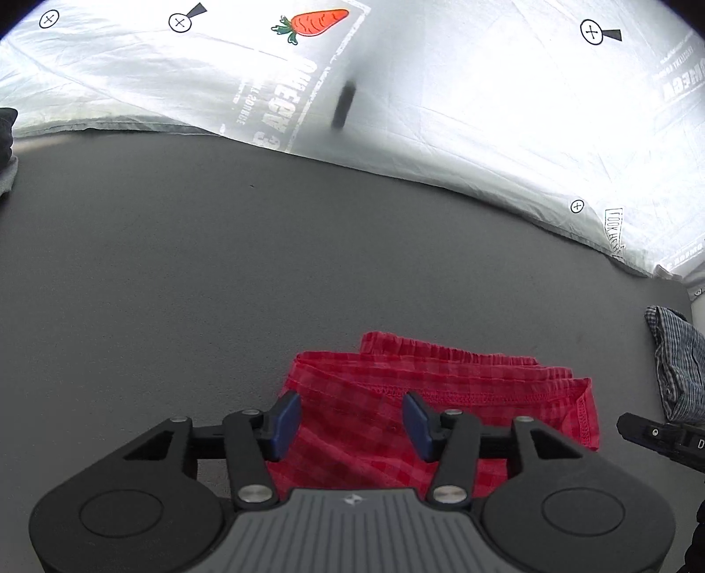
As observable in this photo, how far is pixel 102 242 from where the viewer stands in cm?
22.0

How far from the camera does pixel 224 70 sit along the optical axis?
25.1 centimetres

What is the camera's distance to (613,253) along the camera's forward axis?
470 millimetres

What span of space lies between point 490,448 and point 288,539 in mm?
71

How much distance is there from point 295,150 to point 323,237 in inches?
5.12

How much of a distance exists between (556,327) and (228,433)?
14.50 inches

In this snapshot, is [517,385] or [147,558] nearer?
[147,558]

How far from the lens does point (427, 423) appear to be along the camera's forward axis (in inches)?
4.13

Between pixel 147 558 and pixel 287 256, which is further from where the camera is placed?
pixel 287 256

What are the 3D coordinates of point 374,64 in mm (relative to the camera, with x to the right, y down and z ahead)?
(22, -254, 251)

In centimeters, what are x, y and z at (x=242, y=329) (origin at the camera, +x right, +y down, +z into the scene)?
(-7.8, 0.6, 22.6)

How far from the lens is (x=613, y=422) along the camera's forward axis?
292 mm

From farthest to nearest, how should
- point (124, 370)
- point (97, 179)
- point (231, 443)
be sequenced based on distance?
1. point (97, 179)
2. point (124, 370)
3. point (231, 443)

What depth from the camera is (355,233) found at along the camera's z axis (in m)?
0.302

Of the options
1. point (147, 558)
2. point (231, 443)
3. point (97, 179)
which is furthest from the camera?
point (97, 179)

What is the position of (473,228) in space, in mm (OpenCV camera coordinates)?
(146, -110, 364)

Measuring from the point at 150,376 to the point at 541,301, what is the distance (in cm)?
39.7

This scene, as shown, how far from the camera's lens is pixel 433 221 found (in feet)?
1.138

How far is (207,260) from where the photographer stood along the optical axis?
0.798ft

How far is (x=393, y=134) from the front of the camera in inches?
13.32

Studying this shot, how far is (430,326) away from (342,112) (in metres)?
0.253

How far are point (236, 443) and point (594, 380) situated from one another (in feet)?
1.312

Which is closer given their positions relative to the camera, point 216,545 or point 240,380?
point 216,545
